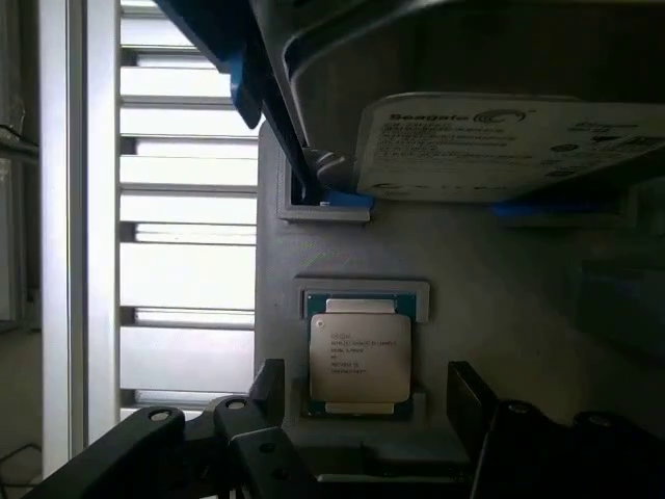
Between the cpu and the hard drive, the one that lies farther from the camera is the cpu.
Edge to edge, the cpu spans 0.042 m.
